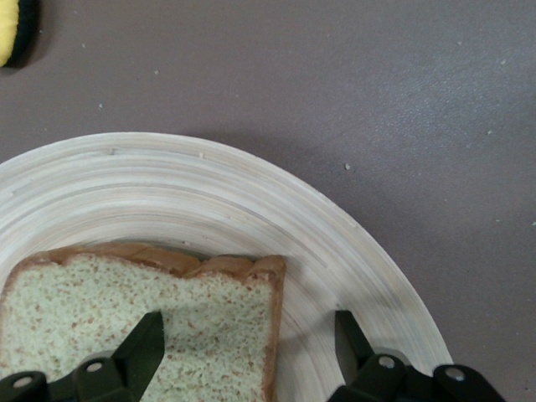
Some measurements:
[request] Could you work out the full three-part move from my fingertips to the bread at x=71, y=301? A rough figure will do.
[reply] 8 cm left, 1 cm up and 1 cm back
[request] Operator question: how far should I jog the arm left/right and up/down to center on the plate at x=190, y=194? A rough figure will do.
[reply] 3 cm left and 6 cm up
